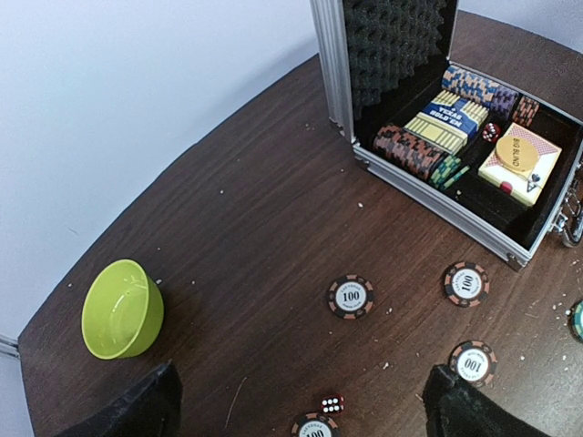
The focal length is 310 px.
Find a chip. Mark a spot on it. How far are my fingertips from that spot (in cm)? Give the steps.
Where the fingertips would meet: at (302, 387), depth ≈ 9.3 cm
Chip: at (351, 293), depth ≈ 26.2 cm
Ahead = object depth − fingertip depth = 26.2 − 9.3 = 16.9 cm
Right of the fingertips ≈ 4.4 cm
Down from the fingertips ≈ 0.4 cm
Distance = √(ahead² + right² + down²) = √(16.9² + 4.4² + 0.4²) = 17.5 cm
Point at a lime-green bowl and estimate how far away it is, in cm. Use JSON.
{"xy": [122, 318], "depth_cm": 31.7}
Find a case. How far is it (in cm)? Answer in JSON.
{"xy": [385, 61], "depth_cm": 27.6}
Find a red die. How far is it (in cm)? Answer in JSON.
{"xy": [332, 404], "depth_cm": 21.1}
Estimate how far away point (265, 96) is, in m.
0.472
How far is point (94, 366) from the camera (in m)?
0.310
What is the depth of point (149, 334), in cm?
27.2
